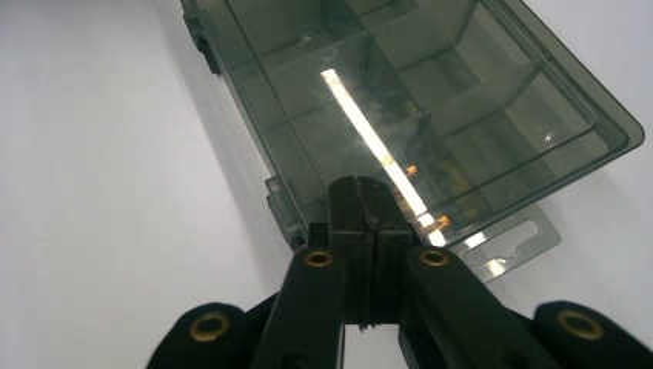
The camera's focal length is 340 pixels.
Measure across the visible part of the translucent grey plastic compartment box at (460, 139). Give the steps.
True span ≈ 15.0 cm
Edge pixels: (254, 139), (642, 139)
Span in pixels = 642 - 254 = 388 px
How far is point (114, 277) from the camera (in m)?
0.161
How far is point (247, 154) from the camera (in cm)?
18.1
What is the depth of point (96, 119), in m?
0.191
